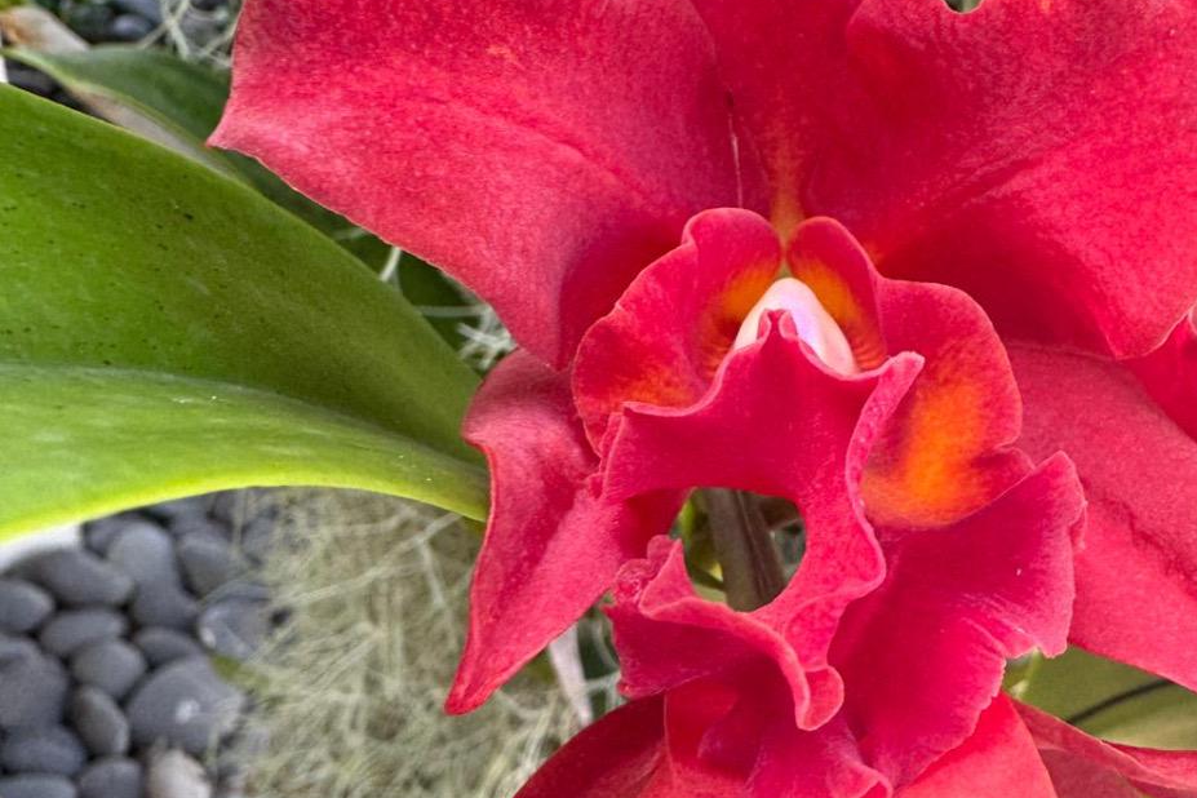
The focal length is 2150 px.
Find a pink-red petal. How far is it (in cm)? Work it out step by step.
Position in the image: (484, 110)
Edges: (240, 17), (725, 202)
Size in the image = √((725 − 240)² + (202 − 17)²) = 519 px
Actual size ≈ 5.3 cm
Depth = focal length × actual size ÷ size in the image = 2150 × 5.3 ÷ 519 = 22.0 cm
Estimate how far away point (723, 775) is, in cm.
21.3
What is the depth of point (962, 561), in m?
0.214
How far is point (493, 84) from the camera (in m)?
0.222
